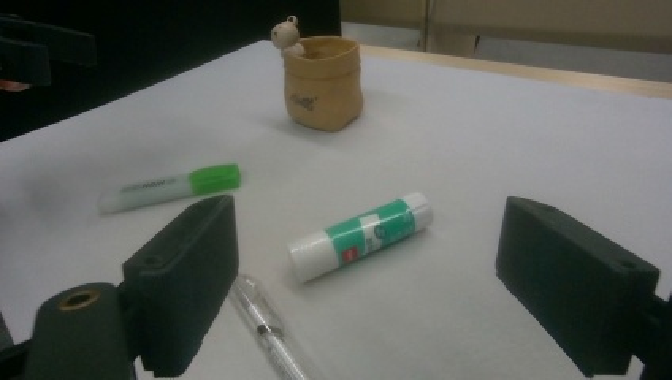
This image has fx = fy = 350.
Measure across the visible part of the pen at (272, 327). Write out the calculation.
Actual size ~ 1.4 cm
Edge pixels: (257, 336), (281, 323)
Size in the image = sqrt((281 - 257)**2 + (336 - 323)**2) = 27 px
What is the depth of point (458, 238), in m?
0.231
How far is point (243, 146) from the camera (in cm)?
35.8
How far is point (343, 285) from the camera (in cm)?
21.2
